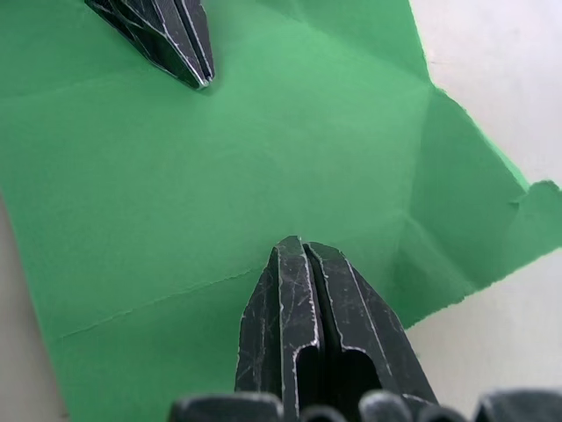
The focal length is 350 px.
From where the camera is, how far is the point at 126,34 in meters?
0.12

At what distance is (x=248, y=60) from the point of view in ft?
0.43

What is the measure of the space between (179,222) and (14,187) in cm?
5.1

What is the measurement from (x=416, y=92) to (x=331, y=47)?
3.8cm

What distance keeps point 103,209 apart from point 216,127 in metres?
0.05

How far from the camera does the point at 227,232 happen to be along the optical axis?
0.11 m

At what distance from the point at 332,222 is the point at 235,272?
0.04m

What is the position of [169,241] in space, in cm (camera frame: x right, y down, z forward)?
(-3.4, 1.0, 10.4)

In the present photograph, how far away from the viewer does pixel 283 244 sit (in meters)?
0.09

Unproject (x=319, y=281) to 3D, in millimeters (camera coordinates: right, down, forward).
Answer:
(8, 15, 73)

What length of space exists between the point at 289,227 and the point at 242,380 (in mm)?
59

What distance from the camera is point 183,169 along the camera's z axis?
0.373 ft

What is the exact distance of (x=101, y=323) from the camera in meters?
0.09

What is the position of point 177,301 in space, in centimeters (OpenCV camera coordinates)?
(-3.0, 2.7, 9.8)

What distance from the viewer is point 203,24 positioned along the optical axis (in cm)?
12.2

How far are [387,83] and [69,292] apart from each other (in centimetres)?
12.8

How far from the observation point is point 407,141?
121 millimetres

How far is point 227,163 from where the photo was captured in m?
0.12
